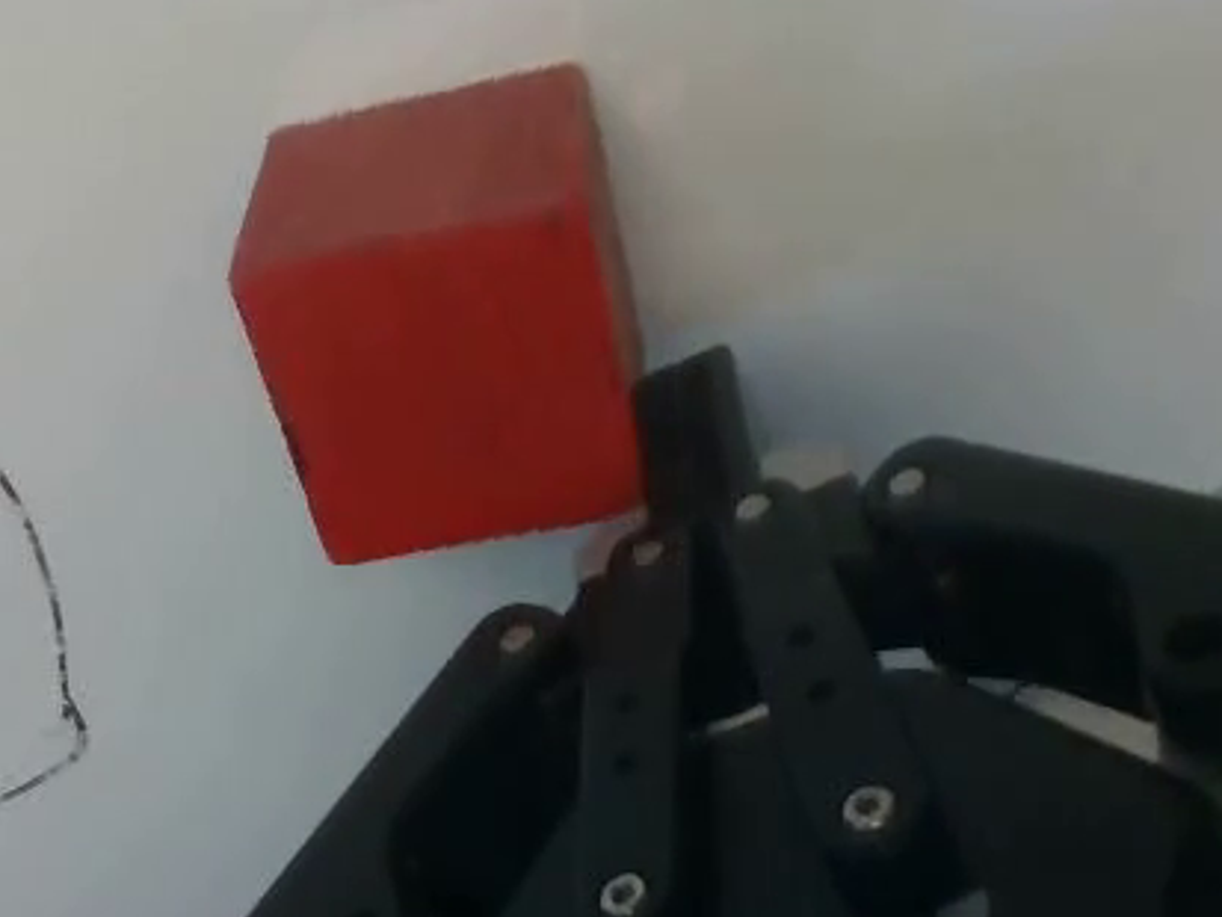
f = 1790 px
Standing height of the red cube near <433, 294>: 68mm
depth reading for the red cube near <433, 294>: 218mm
